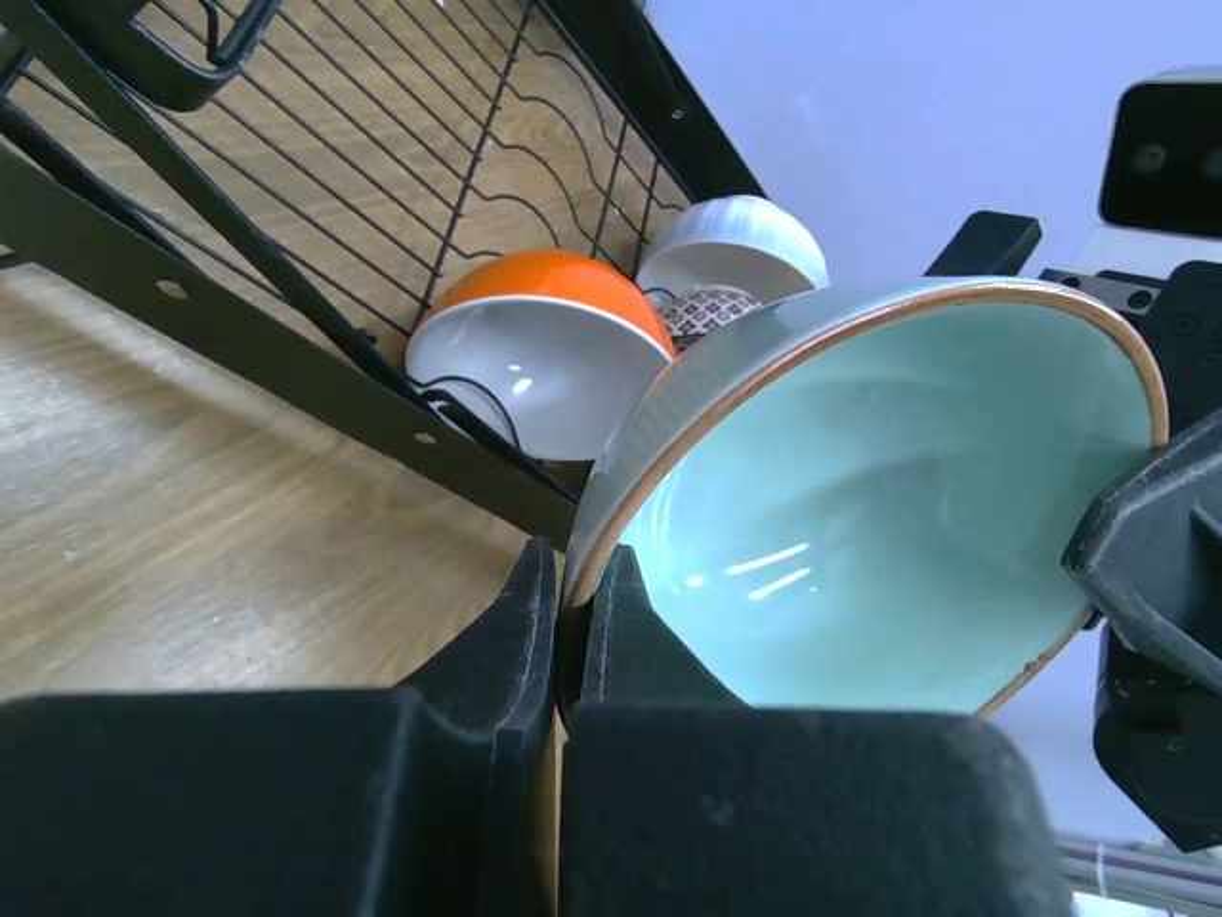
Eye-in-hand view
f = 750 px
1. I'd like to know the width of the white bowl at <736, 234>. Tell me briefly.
About 5.2cm.
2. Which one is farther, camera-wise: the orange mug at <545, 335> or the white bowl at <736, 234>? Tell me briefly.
The white bowl.
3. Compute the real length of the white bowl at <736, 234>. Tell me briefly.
Best guess, 9.6cm.
